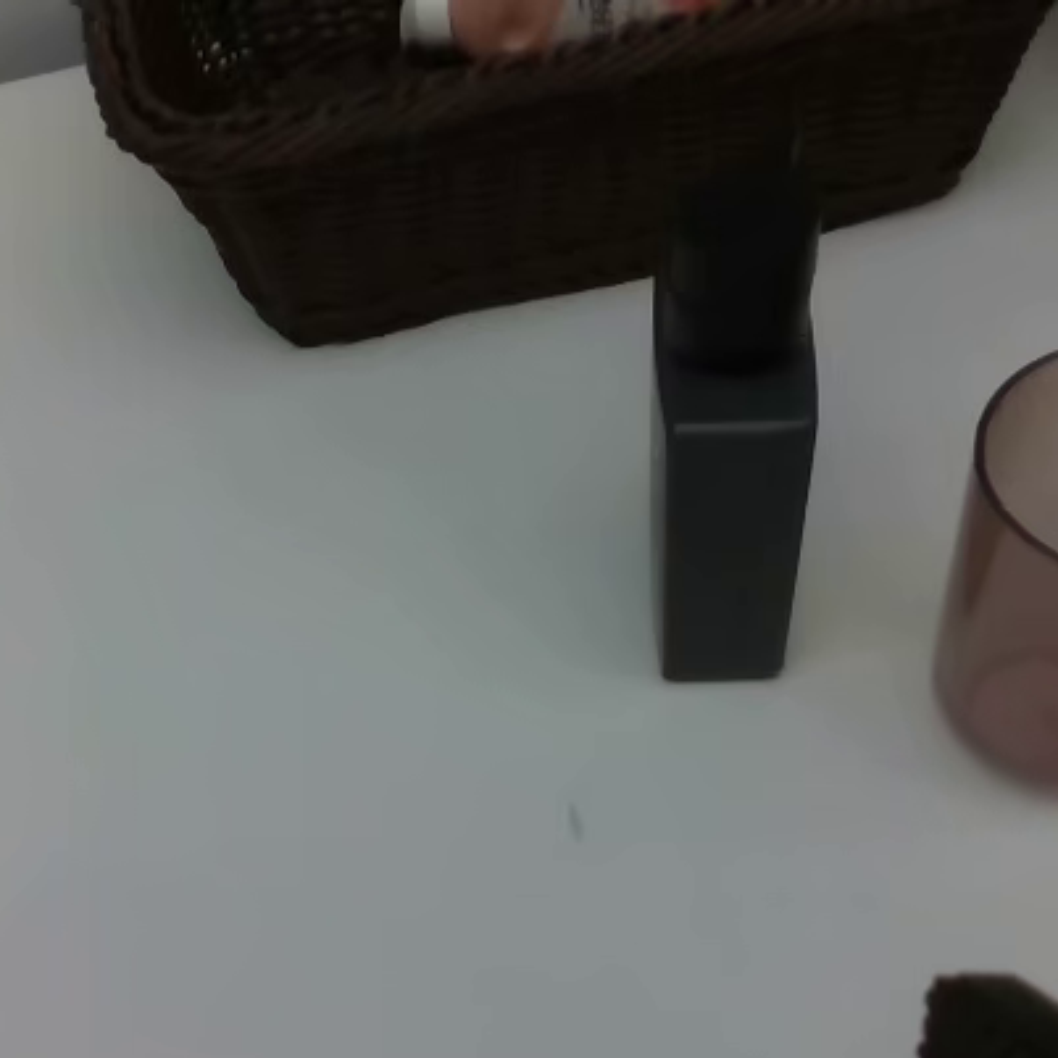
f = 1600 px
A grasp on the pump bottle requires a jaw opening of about 0.034 m.
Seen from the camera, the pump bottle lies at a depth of 0.362 m.
